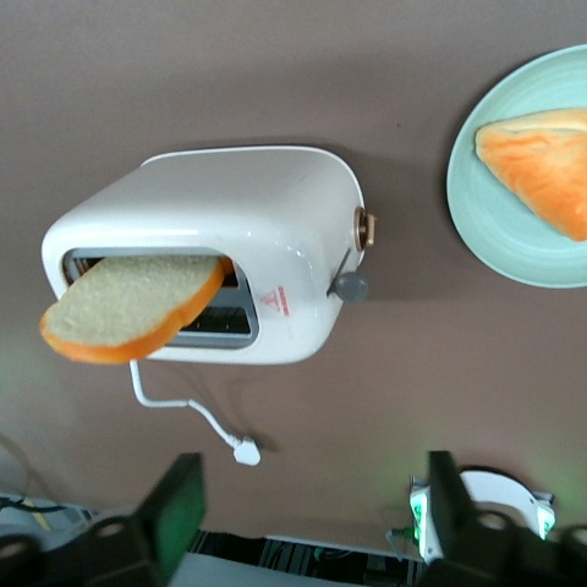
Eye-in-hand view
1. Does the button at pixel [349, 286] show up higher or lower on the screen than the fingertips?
Higher
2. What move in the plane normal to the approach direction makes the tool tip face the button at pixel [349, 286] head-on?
Right 0.9 cm, up 3.6 cm
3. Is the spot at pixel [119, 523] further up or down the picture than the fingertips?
Down
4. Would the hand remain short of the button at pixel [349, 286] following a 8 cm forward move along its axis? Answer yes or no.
Yes
